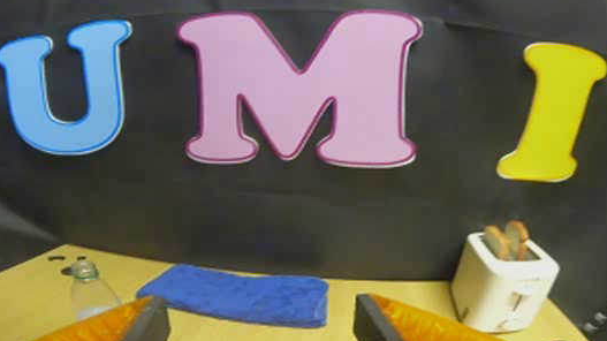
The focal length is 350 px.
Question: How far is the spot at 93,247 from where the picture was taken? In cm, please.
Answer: 69 centimetres from the camera.

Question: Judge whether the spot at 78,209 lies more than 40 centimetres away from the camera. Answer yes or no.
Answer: yes

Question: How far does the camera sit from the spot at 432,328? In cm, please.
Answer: Depth: 11 centimetres.

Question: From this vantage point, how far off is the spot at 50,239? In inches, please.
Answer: Roughly 26 inches.

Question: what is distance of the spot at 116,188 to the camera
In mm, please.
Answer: Depth: 610 millimetres.

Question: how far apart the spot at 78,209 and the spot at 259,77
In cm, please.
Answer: About 50 centimetres apart.

